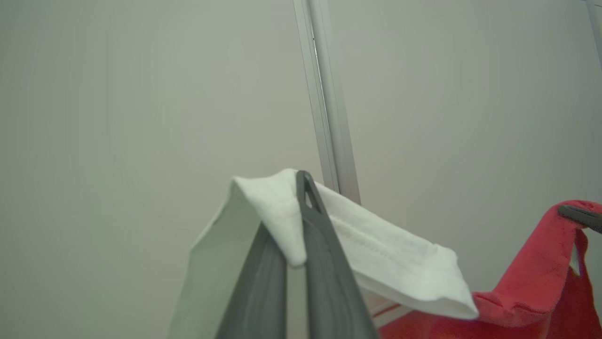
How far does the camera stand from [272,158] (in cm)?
40.7

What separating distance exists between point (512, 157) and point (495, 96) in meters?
0.16

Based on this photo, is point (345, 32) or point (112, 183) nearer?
point (112, 183)

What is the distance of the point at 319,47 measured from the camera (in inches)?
17.18

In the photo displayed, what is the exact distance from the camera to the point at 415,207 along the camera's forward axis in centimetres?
47.7

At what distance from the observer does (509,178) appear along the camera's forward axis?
0.55 meters

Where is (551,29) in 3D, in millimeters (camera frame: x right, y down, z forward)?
(666, -356, 559)

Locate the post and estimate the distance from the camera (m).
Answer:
[329,117], 0.449 m

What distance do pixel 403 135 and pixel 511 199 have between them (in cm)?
34.1

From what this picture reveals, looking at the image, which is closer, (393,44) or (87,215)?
(87,215)

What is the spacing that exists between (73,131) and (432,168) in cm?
64.8

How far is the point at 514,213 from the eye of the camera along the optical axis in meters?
0.54

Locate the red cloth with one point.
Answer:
(531, 278)

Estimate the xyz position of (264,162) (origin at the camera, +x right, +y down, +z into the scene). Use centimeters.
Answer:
(-6.3, -0.2, 40.2)

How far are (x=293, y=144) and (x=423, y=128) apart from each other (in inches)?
11.38

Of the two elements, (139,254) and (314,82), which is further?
(314,82)

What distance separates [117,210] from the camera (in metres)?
0.34

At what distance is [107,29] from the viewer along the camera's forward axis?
0.35 m

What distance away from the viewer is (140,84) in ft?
1.18
